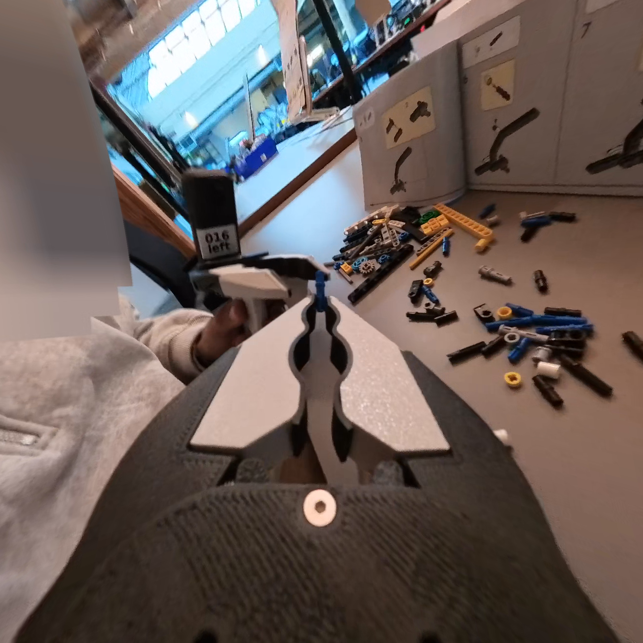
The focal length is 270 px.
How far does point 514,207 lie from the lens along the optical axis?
0.241 m

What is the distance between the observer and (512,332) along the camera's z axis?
0.531 ft

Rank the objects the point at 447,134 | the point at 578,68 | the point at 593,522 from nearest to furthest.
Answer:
the point at 593,522 < the point at 578,68 < the point at 447,134

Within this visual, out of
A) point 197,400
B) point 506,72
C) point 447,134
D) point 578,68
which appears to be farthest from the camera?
point 447,134

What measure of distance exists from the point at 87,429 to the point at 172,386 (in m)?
0.069

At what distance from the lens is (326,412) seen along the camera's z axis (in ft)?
0.688

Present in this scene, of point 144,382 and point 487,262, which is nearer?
point 487,262

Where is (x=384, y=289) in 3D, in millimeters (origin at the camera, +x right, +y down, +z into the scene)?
(63, -32, 269)

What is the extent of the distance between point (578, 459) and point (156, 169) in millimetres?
926

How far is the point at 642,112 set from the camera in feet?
0.524

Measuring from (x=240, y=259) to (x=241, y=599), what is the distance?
0.803ft

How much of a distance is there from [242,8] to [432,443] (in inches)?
276.18

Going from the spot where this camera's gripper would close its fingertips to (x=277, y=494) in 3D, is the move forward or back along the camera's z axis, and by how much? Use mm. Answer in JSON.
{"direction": "back", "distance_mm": 101}

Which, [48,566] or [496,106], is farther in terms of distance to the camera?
[496,106]

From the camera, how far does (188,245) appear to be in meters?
1.816

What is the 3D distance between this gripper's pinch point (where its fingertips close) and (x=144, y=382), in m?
0.203

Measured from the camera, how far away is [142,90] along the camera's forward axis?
4.740 m

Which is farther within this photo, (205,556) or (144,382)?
(144,382)

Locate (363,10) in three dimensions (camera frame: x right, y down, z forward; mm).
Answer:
(329, -2454, 2126)

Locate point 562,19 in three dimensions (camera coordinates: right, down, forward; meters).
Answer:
(0.153, -0.192, 0.171)

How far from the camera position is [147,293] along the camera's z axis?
413.4 centimetres

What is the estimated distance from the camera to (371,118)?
33.7 centimetres

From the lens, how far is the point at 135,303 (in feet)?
12.451

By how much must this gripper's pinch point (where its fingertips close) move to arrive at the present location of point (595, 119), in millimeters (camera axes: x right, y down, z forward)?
(182, -120, 27)

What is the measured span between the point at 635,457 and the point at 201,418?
0.534 feet

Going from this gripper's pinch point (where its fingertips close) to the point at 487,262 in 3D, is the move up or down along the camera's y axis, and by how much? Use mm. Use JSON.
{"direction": "up", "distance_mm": 33}

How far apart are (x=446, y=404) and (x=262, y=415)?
0.050m
